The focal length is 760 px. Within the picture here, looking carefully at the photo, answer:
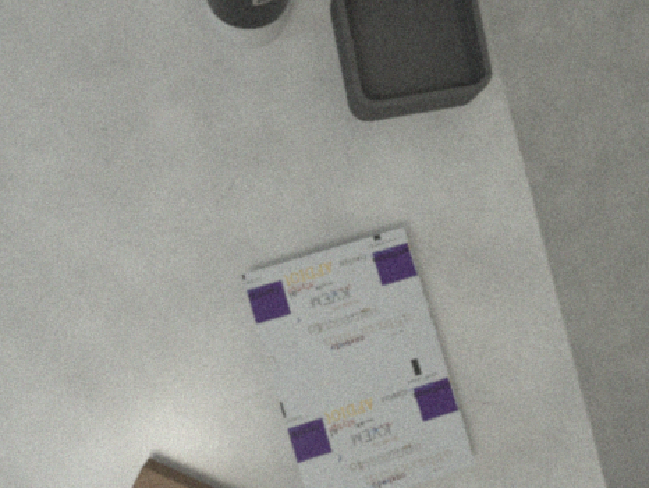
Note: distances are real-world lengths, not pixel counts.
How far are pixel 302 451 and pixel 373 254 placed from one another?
0.14 meters

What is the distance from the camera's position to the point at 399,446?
1.726ft

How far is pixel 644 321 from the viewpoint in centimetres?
141.0

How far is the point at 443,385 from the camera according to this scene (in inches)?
20.96

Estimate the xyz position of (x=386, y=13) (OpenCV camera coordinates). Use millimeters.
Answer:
(47, -174, 575)

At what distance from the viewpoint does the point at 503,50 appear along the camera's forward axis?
1.43 m

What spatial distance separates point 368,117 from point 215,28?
0.424 ft

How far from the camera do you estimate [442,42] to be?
57.6 cm

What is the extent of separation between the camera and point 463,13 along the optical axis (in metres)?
0.56

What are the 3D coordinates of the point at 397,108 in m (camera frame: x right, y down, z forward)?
(0.053, -0.097, 0.542)

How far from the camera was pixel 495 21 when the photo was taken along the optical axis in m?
1.43

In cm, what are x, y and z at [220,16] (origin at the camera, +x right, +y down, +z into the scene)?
(-7.0, -15.4, 51.8)

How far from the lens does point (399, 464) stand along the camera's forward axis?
0.53 metres

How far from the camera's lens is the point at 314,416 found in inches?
20.59
